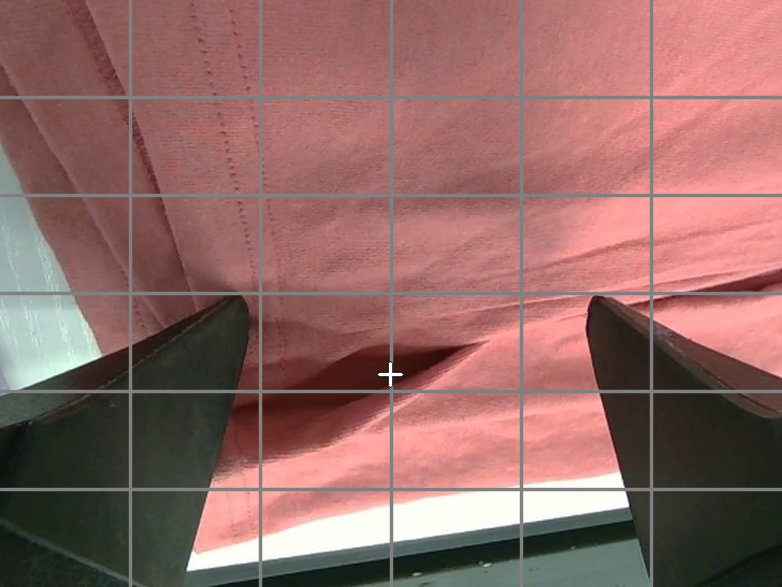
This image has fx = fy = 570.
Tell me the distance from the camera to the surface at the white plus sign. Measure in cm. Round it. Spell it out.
sixteen centimetres
